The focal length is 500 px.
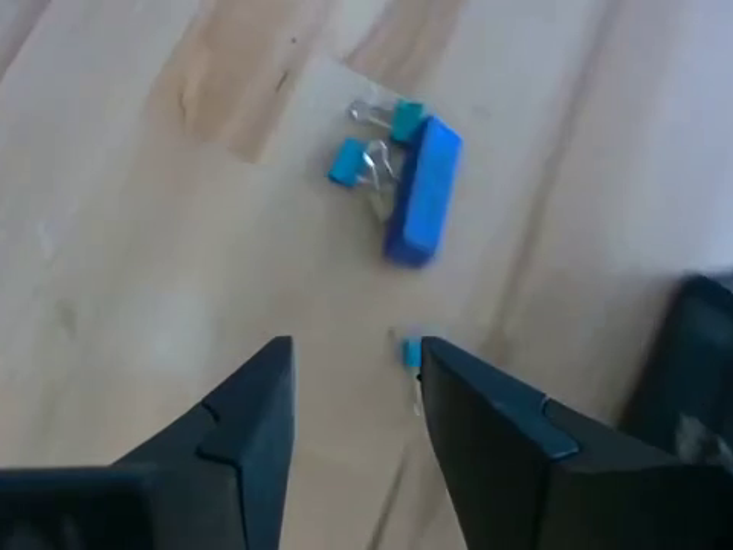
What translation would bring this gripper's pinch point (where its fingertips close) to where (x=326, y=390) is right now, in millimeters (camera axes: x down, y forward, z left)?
(21, 60, 14)

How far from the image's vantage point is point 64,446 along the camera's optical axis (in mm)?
147

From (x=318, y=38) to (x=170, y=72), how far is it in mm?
56

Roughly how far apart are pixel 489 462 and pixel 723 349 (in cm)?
17.2

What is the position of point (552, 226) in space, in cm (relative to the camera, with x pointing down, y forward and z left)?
(-1.9, 19.8, -7.1)

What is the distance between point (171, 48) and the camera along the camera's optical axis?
17.1cm

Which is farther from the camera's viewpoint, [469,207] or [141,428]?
[469,207]

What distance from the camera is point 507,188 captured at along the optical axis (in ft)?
0.642

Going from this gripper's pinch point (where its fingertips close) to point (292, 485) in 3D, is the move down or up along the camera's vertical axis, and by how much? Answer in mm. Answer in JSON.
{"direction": "down", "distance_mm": 51}

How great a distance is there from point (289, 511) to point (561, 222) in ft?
0.476

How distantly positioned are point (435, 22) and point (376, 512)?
0.601 ft

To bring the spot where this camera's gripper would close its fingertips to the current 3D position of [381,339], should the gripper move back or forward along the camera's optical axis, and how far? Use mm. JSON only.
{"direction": "forward", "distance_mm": 66}

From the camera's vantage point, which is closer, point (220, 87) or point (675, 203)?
point (220, 87)

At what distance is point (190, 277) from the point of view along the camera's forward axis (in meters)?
0.163

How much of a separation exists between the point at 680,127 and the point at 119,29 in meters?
0.225

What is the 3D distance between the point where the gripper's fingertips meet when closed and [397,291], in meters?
0.072

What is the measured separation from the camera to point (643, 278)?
205 mm

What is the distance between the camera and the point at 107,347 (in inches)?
6.06

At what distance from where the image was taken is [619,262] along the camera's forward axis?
0.203 meters

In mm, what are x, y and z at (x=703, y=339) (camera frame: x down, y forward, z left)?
(25, 202, -128)

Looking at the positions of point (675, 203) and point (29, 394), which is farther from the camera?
point (675, 203)

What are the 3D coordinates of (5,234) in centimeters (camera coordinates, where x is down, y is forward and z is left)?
(-1.3, 15.0, 11.7)

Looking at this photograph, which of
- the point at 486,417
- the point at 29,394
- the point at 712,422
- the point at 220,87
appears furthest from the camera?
the point at 712,422

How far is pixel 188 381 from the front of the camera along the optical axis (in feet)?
0.521

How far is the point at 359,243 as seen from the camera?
179 mm

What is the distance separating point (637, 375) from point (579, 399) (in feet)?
0.086

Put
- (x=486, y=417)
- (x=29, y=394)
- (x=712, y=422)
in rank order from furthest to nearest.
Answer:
(x=712, y=422) > (x=29, y=394) > (x=486, y=417)
